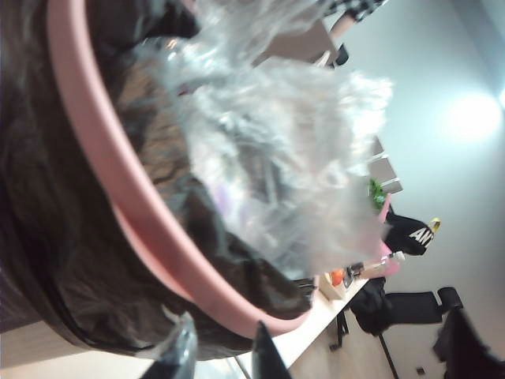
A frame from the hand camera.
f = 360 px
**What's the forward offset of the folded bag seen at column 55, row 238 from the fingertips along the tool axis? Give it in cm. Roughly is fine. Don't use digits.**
six centimetres

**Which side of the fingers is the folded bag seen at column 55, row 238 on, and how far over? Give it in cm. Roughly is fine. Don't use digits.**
left: eight centimetres

